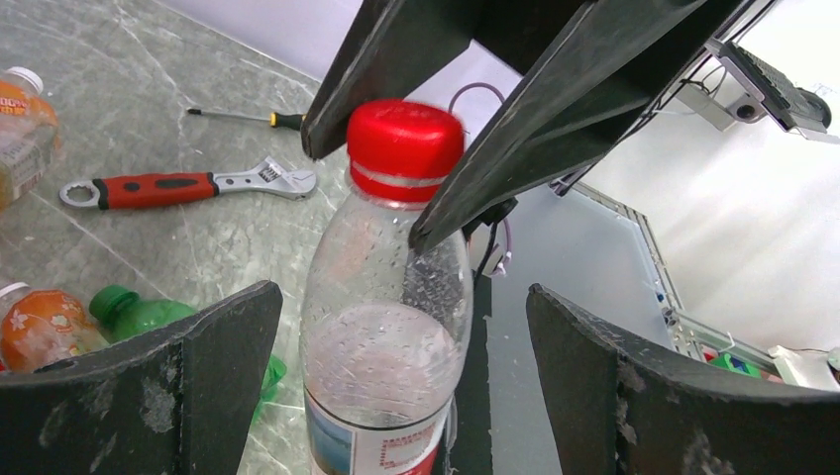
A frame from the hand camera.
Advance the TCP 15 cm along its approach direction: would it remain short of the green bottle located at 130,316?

nope

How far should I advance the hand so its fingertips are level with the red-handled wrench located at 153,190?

I'd say 22.5 cm.

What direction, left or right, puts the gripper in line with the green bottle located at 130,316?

I'd say left.

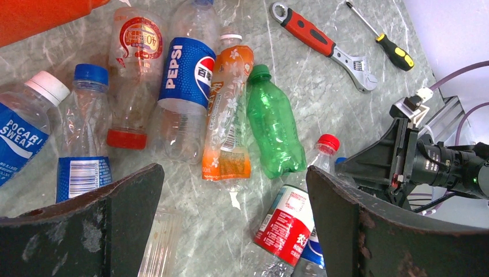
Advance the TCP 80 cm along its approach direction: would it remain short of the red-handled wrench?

nope

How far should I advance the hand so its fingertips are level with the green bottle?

I'd say 15.8 cm.

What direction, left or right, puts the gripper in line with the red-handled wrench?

I'd say right.

